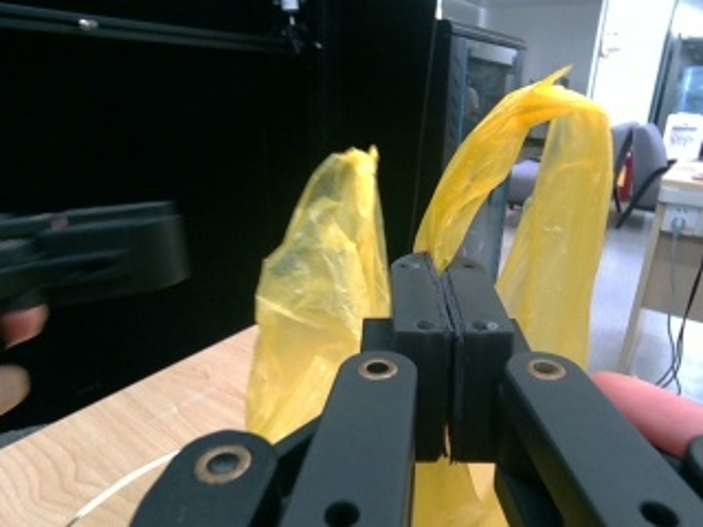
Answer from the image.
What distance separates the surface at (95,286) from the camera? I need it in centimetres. I'd say 18.3 centimetres.
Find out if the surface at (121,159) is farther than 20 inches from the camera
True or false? true
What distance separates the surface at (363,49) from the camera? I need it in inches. It's 51.9 inches away.
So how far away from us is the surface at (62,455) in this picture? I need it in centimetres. The depth is 45.1 centimetres.
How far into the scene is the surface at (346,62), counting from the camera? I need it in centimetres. That's 136.1 centimetres.
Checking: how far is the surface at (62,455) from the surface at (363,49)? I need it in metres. Best guess: 1.193 metres.
